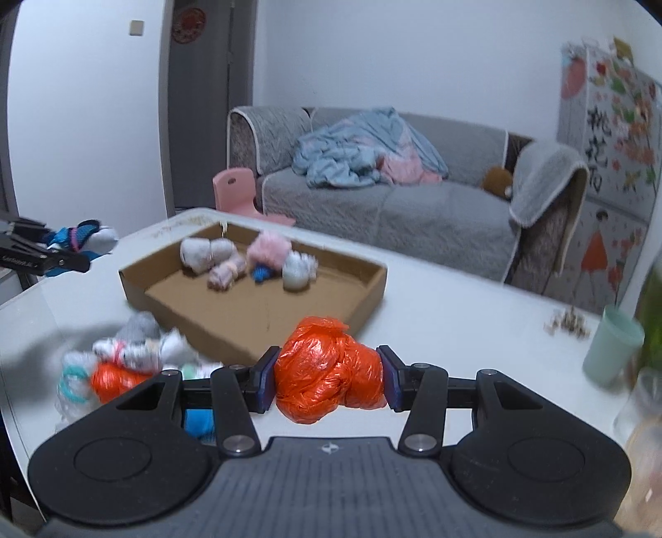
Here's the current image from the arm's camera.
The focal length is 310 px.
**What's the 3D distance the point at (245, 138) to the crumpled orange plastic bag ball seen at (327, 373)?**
about 58 inches

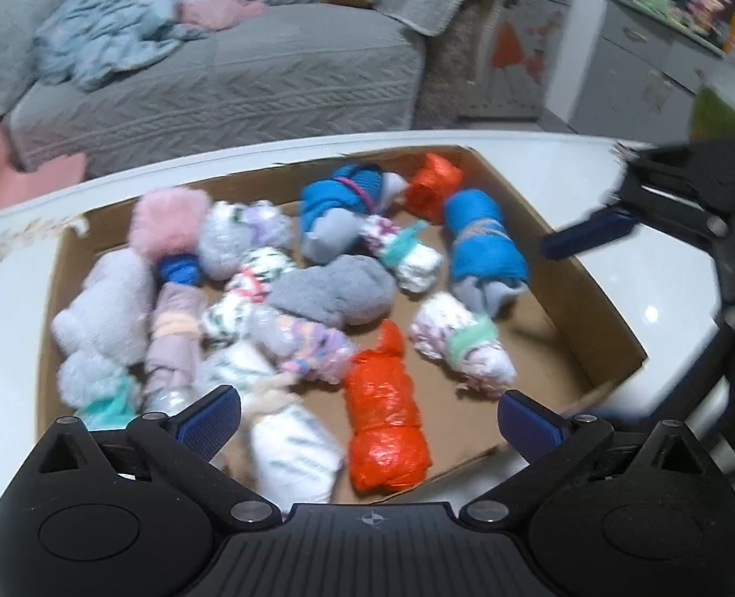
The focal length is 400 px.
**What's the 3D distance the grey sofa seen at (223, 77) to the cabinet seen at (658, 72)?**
about 52 inches

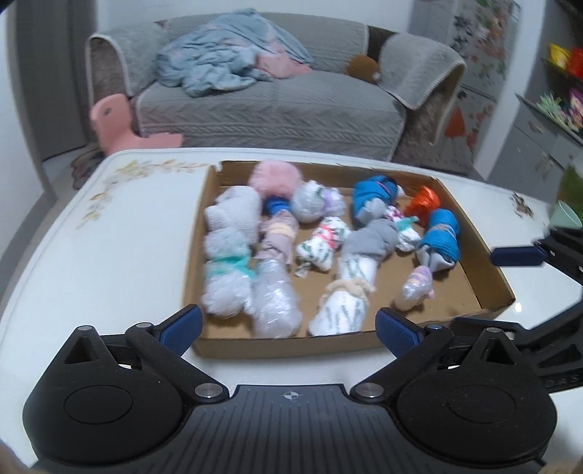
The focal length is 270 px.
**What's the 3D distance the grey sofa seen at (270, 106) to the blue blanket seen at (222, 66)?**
about 11 inches

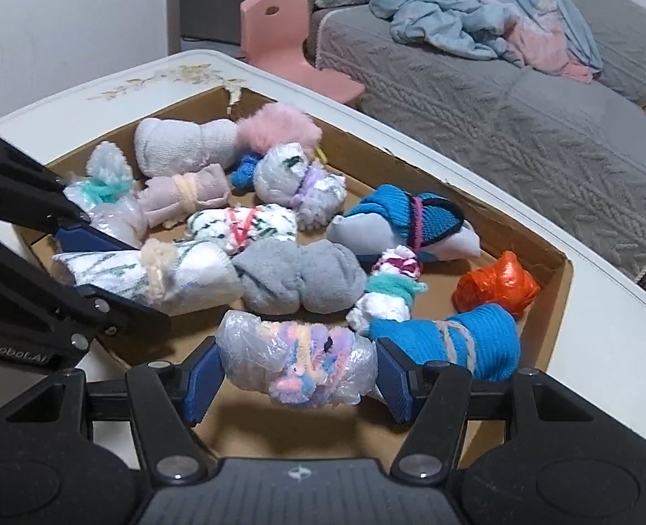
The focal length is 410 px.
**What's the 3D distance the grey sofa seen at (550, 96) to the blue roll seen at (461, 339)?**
about 38 inches

